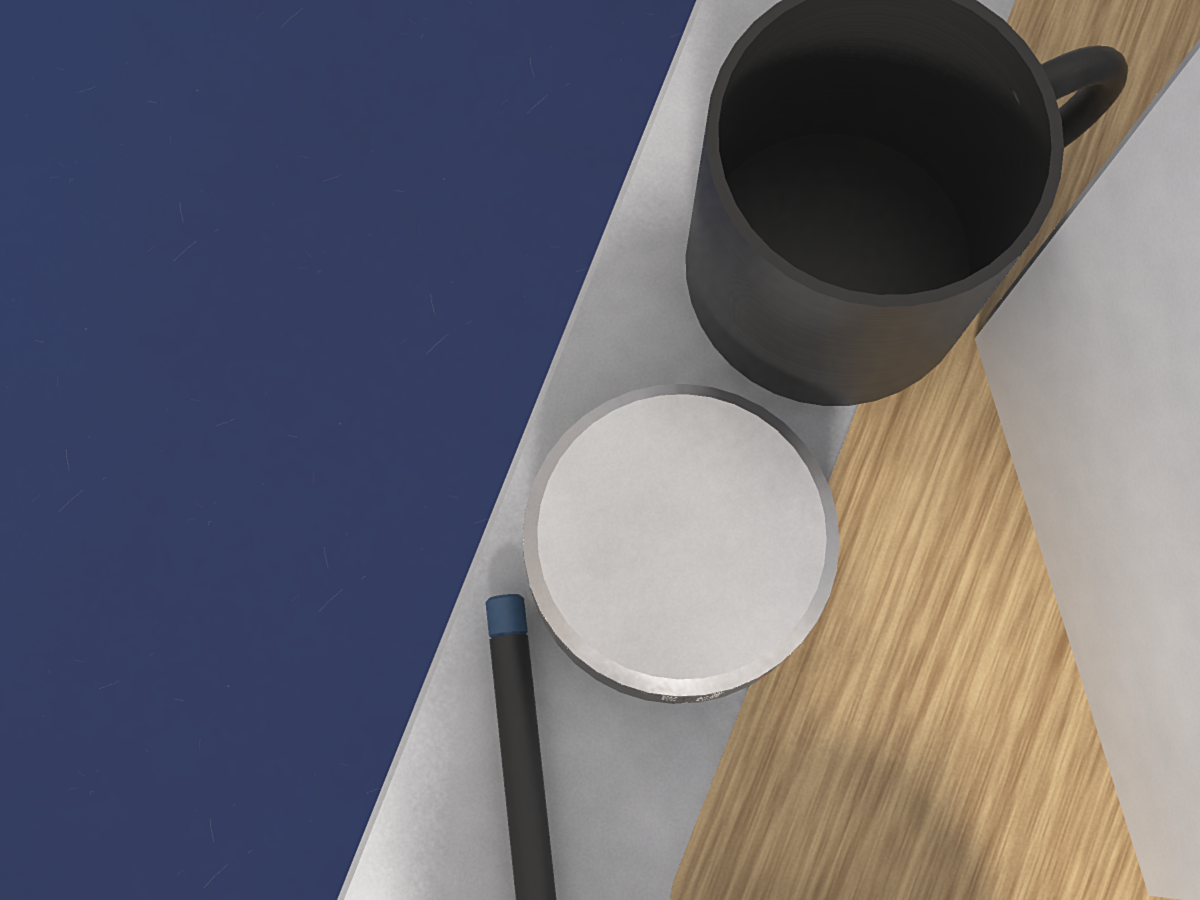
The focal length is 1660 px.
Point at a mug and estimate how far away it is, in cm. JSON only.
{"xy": [874, 186], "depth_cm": 49.7}
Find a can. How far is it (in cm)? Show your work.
Location: (680, 543)
Edge pixels: (566, 654), (790, 430)
Apparent size = sqrt((790 - 566)**2 + (654 - 430)**2) = 317 px
Physical size ~ 8.5 cm
Distance from the camera = focal length * physical size / apparent size = 1660 * 8.5 / 317 = 44.5 cm
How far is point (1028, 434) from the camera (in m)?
0.462
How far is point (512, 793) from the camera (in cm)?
45.1
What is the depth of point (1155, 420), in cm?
37.0
